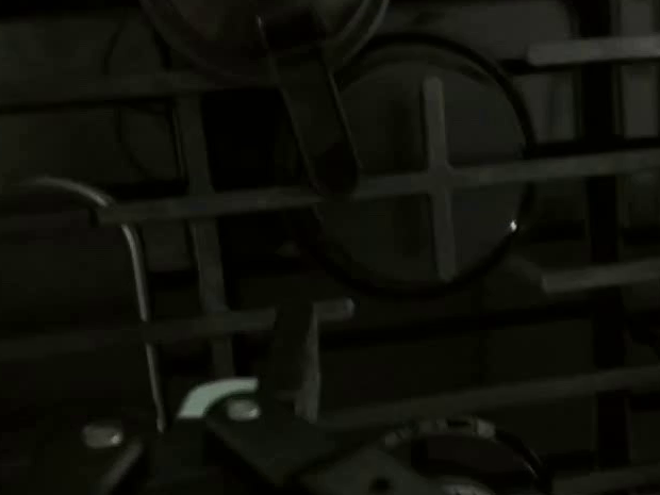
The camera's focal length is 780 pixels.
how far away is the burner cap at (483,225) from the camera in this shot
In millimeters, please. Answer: Close to 385 mm.
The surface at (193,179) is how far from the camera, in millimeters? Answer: 334 mm, roughly.
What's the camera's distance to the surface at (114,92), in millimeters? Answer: I'd say 321 mm.
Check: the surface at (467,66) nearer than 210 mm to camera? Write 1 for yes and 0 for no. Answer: 0
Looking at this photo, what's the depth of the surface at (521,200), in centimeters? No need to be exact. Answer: The surface at (521,200) sits about 39 cm away.
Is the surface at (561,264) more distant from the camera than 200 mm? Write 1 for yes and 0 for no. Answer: 1
